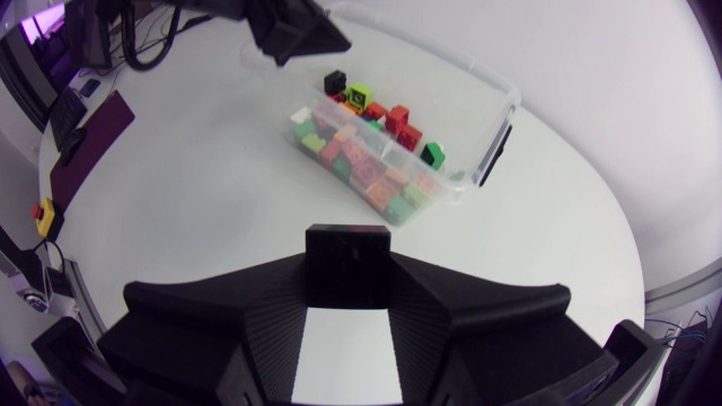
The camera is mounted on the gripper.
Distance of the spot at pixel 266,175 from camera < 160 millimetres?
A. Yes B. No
B
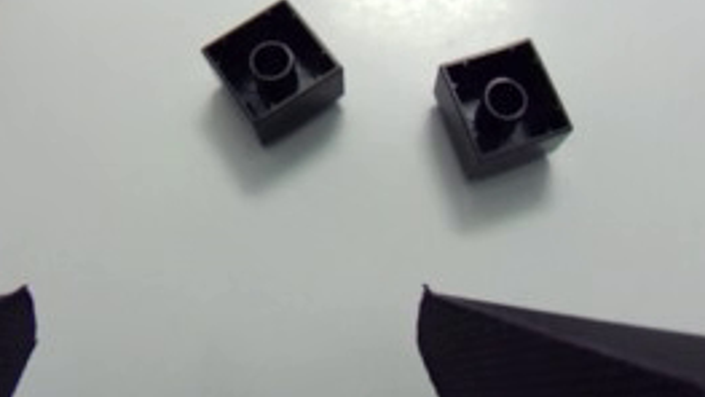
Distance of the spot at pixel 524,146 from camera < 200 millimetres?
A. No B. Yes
B
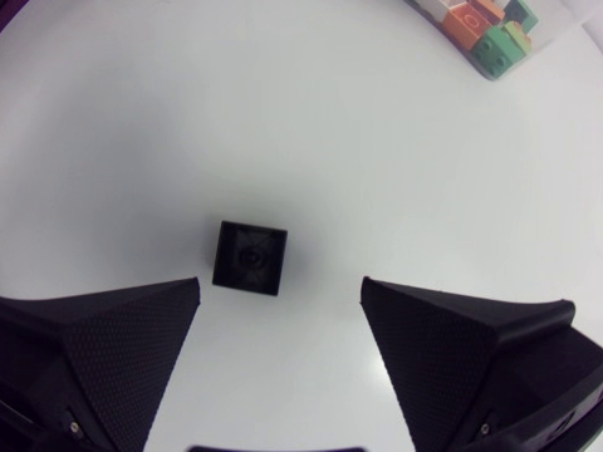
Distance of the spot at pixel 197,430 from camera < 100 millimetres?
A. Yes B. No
B
